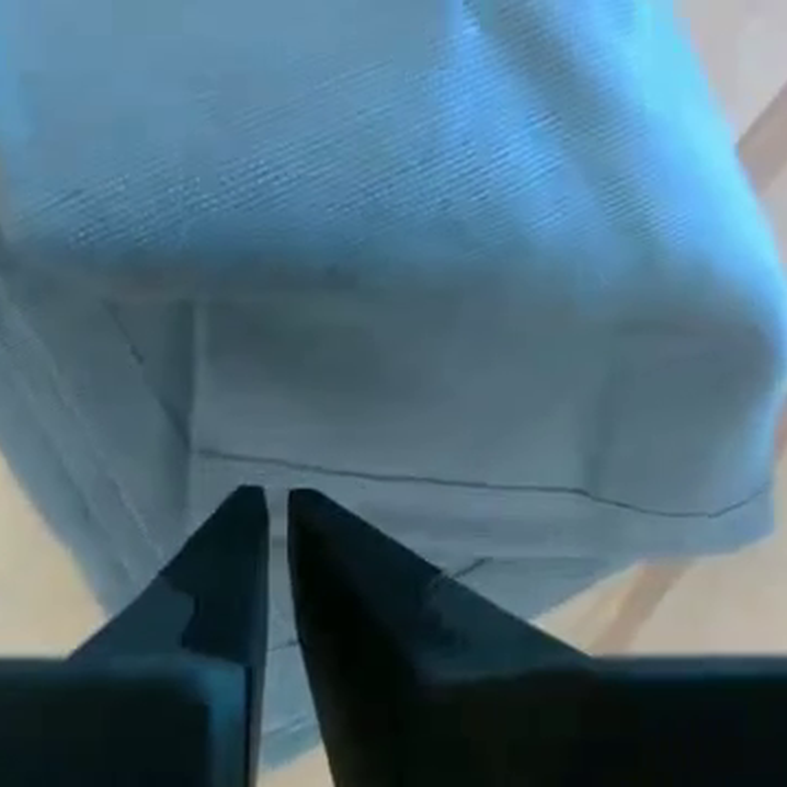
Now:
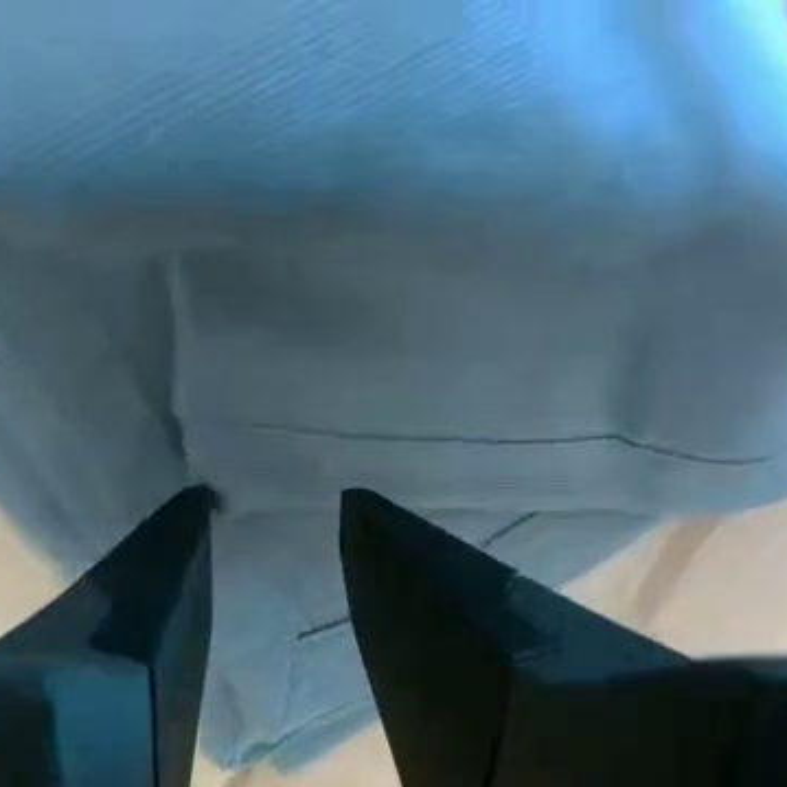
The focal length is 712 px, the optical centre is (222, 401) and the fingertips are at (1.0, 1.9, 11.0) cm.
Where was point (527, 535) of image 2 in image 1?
[496, 570]
